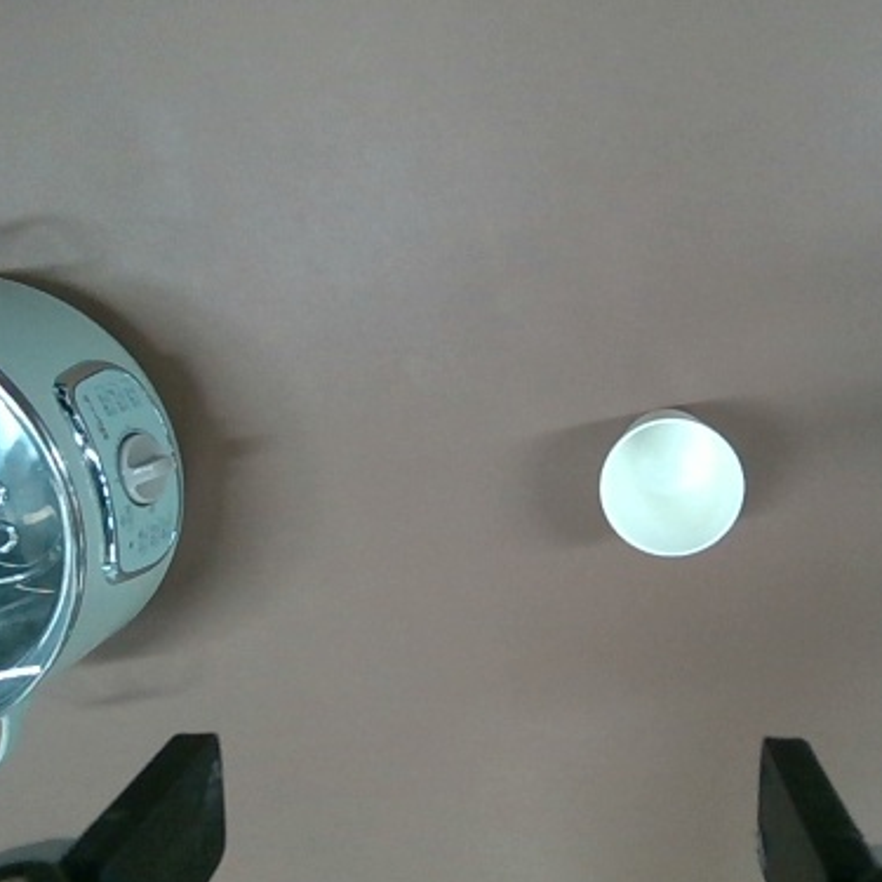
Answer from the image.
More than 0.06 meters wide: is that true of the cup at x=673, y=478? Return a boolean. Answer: True
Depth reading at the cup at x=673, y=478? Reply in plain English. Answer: Approximately 0.540 meters.
